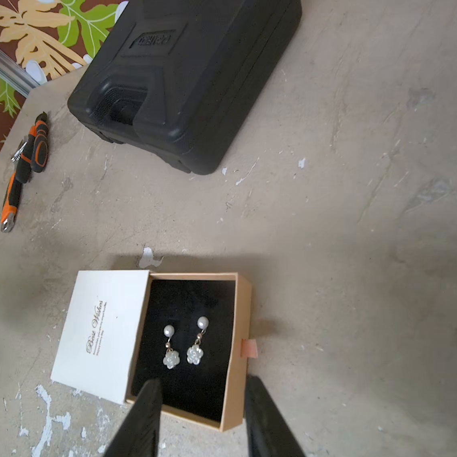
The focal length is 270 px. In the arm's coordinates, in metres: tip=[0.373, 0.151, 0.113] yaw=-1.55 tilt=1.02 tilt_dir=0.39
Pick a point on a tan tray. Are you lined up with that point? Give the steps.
Tan tray: pixel (238, 355)
Going straight down, the gripper lands at: (282, 391)
Gap right in the picture ≈ -0.019 m
Gap up in the picture ≈ 0.018 m
Picture right, in the arm's axes = (cos(yaw), sin(yaw)) = (cos(-1.55), sin(-1.55)) = (0.021, -1.000)
Picture up, in the arm's axes = (-sin(yaw), cos(yaw)) = (1.000, 0.021)
Move = gap right × picture right + gap up × picture up = -0.019 × (0.021, -1.000) + 0.018 × (1.000, 0.021) = (0.018, 0.019) m
Target = tip + move = (0.373, 0.151) + (0.018, 0.019) = (0.391, 0.170) m
Distance to move = √(0.018² + 0.019²) = 0.026 m
Lined up (within 0.02 m)? 0.026 ≥ 0.02, so no
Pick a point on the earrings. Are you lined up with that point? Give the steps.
Earrings: pixel (196, 356)
Going straight down, the gripper lands at: (282, 391)
Gap right in the picture ≈ -0.050 m
Gap up in the picture ≈ 0.019 m
Picture right, in the arm's axes = (cos(yaw), sin(yaw)) = (cos(-1.55), sin(-1.55)) = (0.021, -1.000)
Picture up, in the arm's axes = (-sin(yaw), cos(yaw)) = (1.000, 0.021)
Move = gap right × picture right + gap up × picture up = -0.050 × (0.021, -1.000) + 0.019 × (1.000, 0.021) = (0.018, 0.050) m
Target = tip + move = (0.373, 0.151) + (0.018, 0.050) = (0.391, 0.201) m
Distance to move = √(0.018² + 0.050²) = 0.053 m
Lined up (within 0.02 m)? 0.053 ≥ 0.02, so no
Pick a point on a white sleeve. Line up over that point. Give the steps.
White sleeve: pixel (100, 334)
Going straight down, the gripper lands at: (282, 391)
Gap right in the picture ≈ -0.133 m
Gap up in the picture ≈ 0.037 m
Picture right, in the arm's axes = (cos(yaw), sin(yaw)) = (cos(-1.55), sin(-1.55)) = (0.021, -1.000)
Picture up, in the arm's axes = (-sin(yaw), cos(yaw)) = (1.000, 0.021)
Move = gap right × picture right + gap up × picture up = -0.133 × (0.021, -1.000) + 0.037 × (1.000, 0.021) = (0.034, 0.134) m
Target = tip + move = (0.373, 0.151) + (0.034, 0.134) = (0.407, 0.285) m
Distance to move = √(0.034² + 0.134²) = 0.138 m
Lined up to begin with (within 0.02 m)? 0.138 ≥ 0.02, so no
